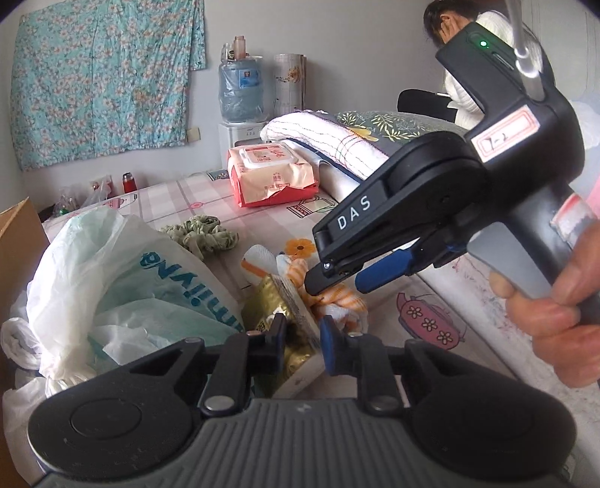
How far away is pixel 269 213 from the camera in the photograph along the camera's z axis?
15.26 inches

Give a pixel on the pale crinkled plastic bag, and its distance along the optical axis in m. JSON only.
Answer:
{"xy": [124, 278], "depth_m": 0.150}

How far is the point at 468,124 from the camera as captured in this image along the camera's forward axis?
2.039 ft

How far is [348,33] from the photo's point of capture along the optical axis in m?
1.583

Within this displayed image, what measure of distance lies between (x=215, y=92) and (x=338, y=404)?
6.239ft

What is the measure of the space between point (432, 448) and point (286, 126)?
0.593m

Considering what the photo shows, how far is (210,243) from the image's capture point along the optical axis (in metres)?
0.293

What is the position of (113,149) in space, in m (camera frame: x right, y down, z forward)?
(-1.190, -0.680, 1.365)

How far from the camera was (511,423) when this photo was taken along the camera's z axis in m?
0.043

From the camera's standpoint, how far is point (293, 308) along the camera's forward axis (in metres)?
0.172

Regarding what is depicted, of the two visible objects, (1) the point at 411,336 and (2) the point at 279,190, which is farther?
(2) the point at 279,190

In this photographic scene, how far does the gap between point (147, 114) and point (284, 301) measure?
5.812 ft

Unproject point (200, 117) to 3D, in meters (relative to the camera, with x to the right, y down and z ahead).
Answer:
(-0.669, -0.901, 1.556)

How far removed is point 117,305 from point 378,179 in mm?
152

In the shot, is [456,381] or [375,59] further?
[375,59]

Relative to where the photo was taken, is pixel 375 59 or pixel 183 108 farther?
pixel 375 59

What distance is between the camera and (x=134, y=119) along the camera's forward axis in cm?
133.9

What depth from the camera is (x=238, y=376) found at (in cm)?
7.4
